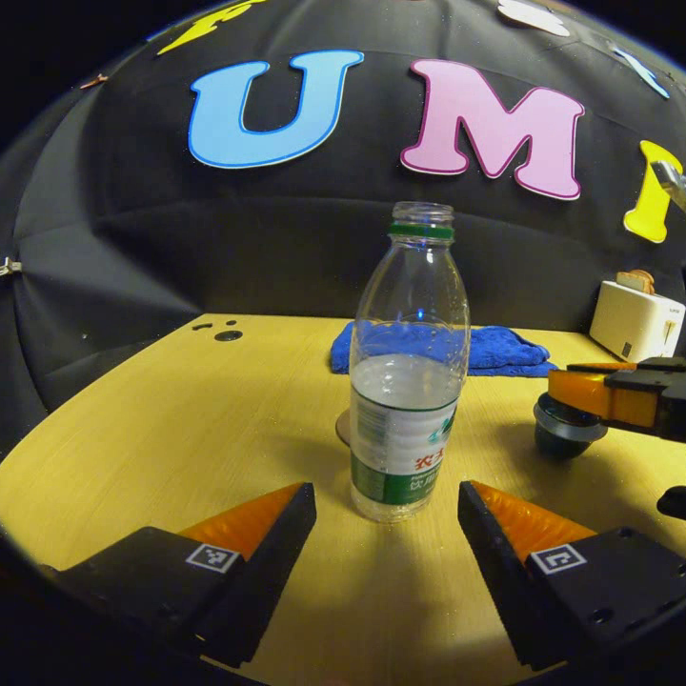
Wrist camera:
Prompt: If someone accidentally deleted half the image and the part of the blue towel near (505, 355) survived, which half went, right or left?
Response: left

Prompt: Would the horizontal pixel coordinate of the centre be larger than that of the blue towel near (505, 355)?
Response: no

